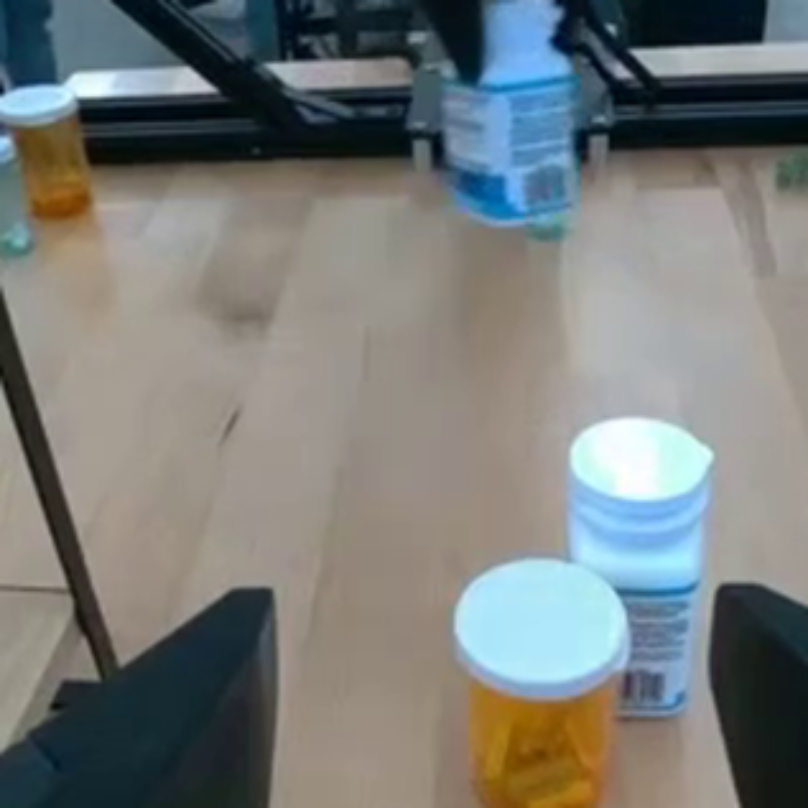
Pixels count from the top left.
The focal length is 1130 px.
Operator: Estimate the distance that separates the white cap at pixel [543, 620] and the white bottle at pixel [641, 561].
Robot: 0.04 metres.
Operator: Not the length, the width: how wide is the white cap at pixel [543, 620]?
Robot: 0.04 metres.
